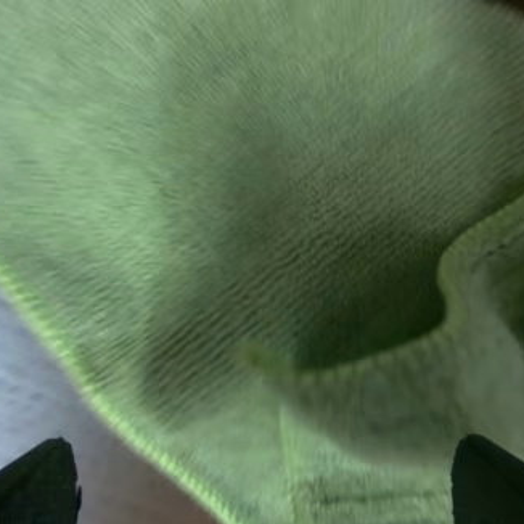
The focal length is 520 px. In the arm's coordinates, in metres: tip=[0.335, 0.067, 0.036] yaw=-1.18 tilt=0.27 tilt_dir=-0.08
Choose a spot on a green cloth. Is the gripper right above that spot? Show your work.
Green cloth: at (282, 195)
Where the gripper would land: (237, 392)
Gap right in the image ~ 0.012 m
Gap up in the image ~ 0.050 m
Image right, in the arm's axes = (cos(yaw), sin(yaw)) = (cos(-1.18), sin(-1.18)) = (0.381, -0.925)
Image up, in the arm's axes = (-sin(yaw), cos(yaw)) = (0.925, 0.381)
Move = gap right * image right + gap up * image up = 0.012 * (0.381, -0.925) + 0.050 * (0.925, 0.381) = (0.051, 0.008) m
New position = tip + move = (0.335, 0.067) + (0.051, 0.008) = (0.386, 0.075) m
Distance to move = sqrt(0.051**2 + 0.008**2) = 0.052 m
Lined up (within 0.02 m)? 0.052 >= 0.02, so no
